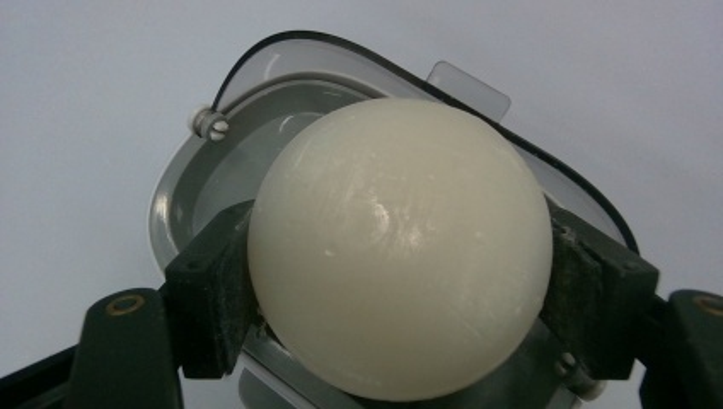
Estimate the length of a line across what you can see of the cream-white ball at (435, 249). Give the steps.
True span ≈ 6.3 cm
Edge pixels: (249, 249), (551, 249)
Span in the image = 551 - 249 = 302 px
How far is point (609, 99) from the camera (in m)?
0.149
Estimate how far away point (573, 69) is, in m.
0.153
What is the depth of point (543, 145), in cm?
14.9
